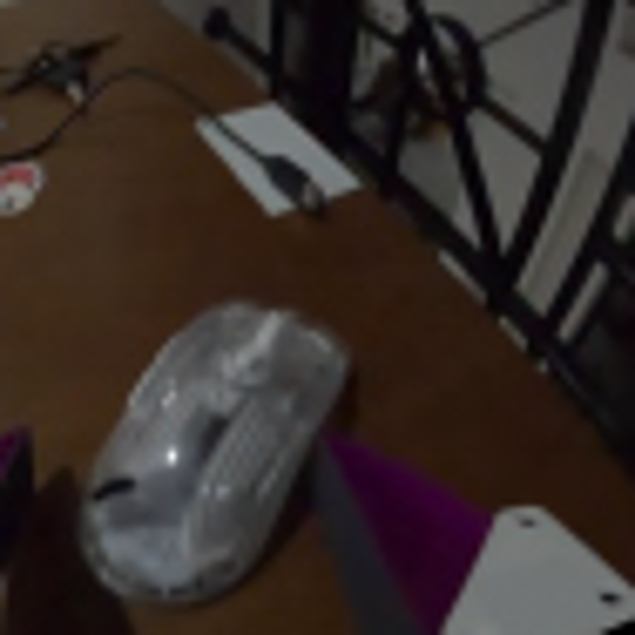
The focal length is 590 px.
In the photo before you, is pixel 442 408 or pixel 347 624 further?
pixel 442 408

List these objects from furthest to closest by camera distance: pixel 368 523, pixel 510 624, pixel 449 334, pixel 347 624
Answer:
pixel 449 334, pixel 347 624, pixel 368 523, pixel 510 624

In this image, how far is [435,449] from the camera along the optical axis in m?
0.229

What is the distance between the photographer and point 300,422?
0.667 ft

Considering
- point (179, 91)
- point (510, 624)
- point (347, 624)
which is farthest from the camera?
point (179, 91)

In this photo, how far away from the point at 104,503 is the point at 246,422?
0.054 meters

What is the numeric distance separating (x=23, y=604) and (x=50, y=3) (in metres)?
0.555

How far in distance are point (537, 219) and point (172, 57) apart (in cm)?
55.3

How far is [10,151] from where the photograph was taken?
12.45 inches

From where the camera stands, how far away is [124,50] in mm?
424

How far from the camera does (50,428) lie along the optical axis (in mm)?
207

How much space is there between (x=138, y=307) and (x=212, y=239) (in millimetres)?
57

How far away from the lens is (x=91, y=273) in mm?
262

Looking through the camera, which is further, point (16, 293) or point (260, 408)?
point (16, 293)

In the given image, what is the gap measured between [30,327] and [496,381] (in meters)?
0.206

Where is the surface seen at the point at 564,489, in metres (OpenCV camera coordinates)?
(0.106, 0.073, 0.222)

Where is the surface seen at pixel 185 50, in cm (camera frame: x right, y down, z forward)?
(-10.0, -21.4, 43.4)

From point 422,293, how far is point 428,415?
2.67 inches

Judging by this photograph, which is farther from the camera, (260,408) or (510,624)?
(260,408)

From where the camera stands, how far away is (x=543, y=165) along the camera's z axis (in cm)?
72.3

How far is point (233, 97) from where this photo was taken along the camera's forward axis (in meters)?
0.388

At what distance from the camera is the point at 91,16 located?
0.468 m

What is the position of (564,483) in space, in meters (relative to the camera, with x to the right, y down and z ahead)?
(0.106, 0.071, 0.224)
